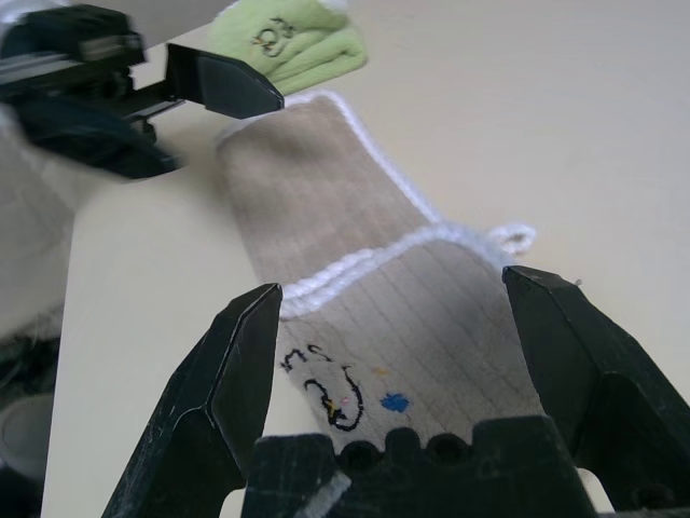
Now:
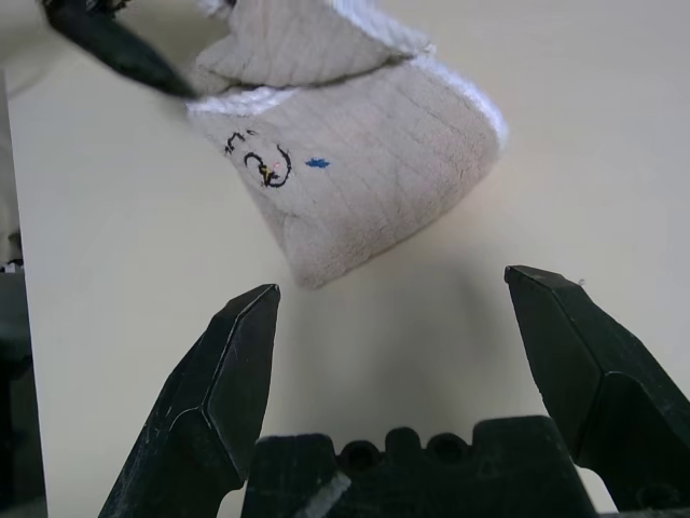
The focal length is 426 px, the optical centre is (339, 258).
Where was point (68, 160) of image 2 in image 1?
[96, 346]
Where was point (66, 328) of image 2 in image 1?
out of view
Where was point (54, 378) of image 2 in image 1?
out of view
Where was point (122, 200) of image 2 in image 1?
[140, 406]
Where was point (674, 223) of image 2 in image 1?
out of view
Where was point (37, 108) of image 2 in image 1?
[78, 279]
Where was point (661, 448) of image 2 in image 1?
on the gripper
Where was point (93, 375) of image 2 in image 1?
out of view
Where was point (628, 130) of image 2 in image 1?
out of view
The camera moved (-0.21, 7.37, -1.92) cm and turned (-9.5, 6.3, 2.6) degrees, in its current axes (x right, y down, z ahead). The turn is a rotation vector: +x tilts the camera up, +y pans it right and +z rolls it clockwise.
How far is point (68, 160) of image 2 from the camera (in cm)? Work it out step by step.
In image 1: (96, 346)
Lens distortion: small
Without the rotation = (96, 346) rotated by (9.5, -6.3, -2.6) degrees = (39, 290)
Disparity in y = 290 - 160 = 130 px
Pixels from centre = 290 - 258 = 32 px
Depth = (focal length * move down - pixels from centre * move ahead) / disparity = (426 * 7.37 - 32 * (-1.92)) / 130 = (3139.62 - (-61.44)) / 130 = 3201.06 / 130 = 24.6 cm
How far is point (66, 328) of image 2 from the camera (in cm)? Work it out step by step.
In image 1: out of view, so can't triangulate
Estimated depth ~ 18.8 cm
